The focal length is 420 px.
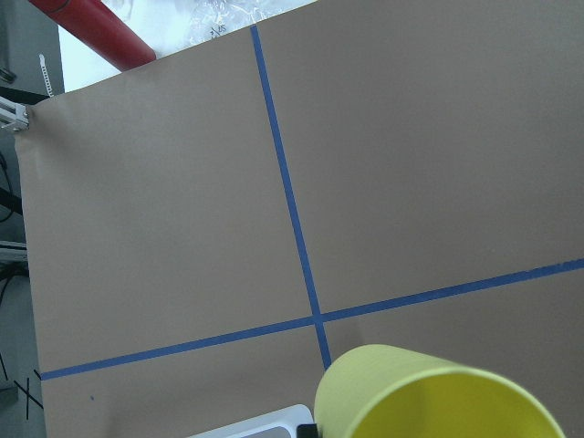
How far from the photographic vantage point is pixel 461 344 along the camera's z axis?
45.3 cm

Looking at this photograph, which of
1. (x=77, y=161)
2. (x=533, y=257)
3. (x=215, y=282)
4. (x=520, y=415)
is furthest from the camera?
(x=77, y=161)

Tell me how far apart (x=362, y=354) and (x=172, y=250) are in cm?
40.7

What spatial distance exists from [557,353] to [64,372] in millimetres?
596

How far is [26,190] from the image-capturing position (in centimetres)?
62.8

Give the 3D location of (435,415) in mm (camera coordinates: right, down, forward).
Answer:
(68, 92, 201)

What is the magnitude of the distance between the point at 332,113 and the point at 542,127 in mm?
234

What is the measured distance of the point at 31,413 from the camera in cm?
139.3

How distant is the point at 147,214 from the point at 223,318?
0.176 metres

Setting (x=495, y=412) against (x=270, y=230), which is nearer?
(x=495, y=412)

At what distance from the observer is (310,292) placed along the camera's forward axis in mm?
502

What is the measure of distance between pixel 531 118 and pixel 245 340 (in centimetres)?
41.4

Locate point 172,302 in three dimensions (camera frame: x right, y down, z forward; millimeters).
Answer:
(-153, 104, 543)

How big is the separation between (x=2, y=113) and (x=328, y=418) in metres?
0.654

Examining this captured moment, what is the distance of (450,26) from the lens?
19.87 inches

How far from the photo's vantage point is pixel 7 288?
1.485m

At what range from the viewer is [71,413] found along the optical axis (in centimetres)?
55.6

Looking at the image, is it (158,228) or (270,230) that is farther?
(158,228)

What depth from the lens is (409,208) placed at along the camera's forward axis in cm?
48.7

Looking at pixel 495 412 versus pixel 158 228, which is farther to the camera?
pixel 158 228

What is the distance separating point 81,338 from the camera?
0.569 metres

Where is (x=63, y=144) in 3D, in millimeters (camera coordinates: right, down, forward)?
(-336, -113, 622)

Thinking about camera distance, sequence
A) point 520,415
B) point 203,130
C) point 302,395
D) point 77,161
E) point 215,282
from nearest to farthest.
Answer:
point 520,415 < point 302,395 < point 215,282 < point 203,130 < point 77,161
